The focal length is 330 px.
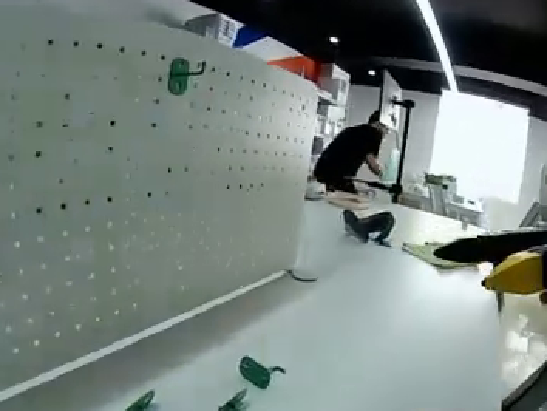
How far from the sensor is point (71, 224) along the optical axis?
0.887ft

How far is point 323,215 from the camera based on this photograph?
1.266 meters

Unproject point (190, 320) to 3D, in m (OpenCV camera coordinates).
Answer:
(-0.115, 0.155, 0.420)

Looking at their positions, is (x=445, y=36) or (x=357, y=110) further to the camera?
(x=357, y=110)

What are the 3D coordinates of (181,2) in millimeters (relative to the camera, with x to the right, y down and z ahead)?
(-943, -2201, 2876)

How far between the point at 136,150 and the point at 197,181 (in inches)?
3.82

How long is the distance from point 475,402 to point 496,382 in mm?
72

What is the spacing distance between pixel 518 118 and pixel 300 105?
588.4 cm

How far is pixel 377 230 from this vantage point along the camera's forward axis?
1008 millimetres

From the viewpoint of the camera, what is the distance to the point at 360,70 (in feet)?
18.300

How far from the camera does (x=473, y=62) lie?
3.956 metres

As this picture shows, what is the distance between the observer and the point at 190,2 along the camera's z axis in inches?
116.82

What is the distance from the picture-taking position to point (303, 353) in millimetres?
372

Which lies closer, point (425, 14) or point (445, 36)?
point (425, 14)

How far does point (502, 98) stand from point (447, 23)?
2271 mm

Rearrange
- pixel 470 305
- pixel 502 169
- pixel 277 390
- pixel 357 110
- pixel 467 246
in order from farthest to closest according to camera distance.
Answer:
pixel 357 110
pixel 502 169
pixel 470 305
pixel 277 390
pixel 467 246

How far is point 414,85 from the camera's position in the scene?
210.71 inches

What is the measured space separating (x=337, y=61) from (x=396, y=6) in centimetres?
203.0

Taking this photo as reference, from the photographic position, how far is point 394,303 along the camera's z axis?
54.5 centimetres

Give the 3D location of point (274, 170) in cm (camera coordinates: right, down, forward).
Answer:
(0.1, -5.7, 53.2)

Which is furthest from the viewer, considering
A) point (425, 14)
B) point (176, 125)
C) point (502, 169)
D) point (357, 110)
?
point (357, 110)

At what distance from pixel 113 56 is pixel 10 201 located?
0.539 feet
